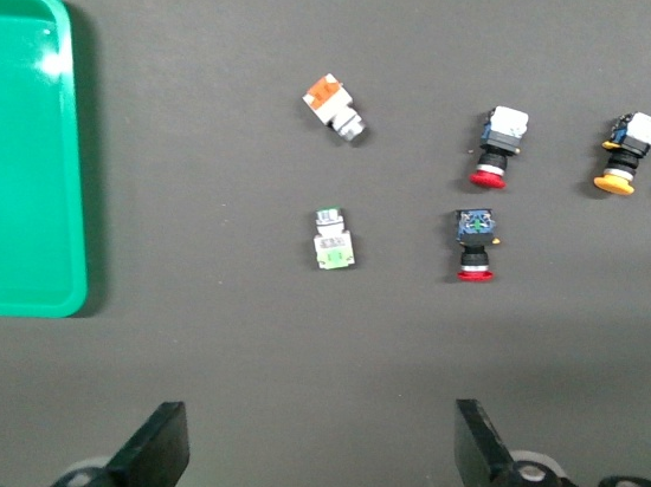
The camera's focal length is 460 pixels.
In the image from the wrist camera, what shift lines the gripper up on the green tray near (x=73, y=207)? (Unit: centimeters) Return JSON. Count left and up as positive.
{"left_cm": 27, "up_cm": 9}
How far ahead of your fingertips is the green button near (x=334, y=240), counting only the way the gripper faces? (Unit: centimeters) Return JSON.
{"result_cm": 32}
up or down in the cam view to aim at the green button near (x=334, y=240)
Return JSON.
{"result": "up"}
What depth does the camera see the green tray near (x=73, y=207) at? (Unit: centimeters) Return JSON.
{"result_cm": 47}
